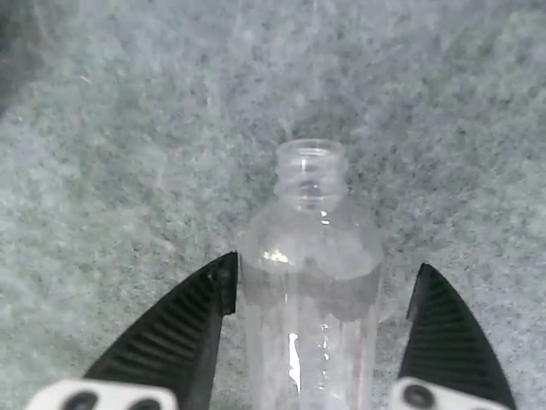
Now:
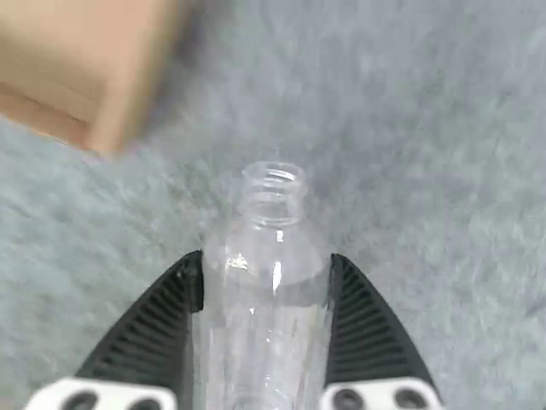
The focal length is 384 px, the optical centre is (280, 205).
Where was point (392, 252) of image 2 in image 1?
[458, 228]
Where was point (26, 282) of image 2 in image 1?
out of view
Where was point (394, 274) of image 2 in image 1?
[467, 262]
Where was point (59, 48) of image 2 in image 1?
out of view
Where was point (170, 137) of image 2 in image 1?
[35, 99]
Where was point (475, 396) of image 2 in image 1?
out of view
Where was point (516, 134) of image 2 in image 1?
out of view
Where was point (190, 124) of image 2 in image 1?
[58, 70]
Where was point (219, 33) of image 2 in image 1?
out of view
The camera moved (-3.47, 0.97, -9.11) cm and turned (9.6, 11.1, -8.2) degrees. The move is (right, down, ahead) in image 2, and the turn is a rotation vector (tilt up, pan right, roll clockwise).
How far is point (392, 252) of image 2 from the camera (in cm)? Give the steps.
In image 1: (458, 228)
Lens distortion: small
Corrected for the turn = (458, 228) rotated by (-9.6, -11.1, 8.2) degrees = (369, 309)
Disparity in y = 309 − 252 = 57 px
Pixels from centre = 309 − 205 = 104 px
Depth = (focal length × move down − pixels from centre × move ahead) / disparity = (384 × 0.97 − 104 × (-9.11)) / 57 = (372.48 − (-947.44)) / 57 = 1319.92 / 57 = 23.2 cm
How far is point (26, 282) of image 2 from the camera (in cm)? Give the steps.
In image 1: out of view, so can't triangulate
Estimated depth ≈ 20.3 cm
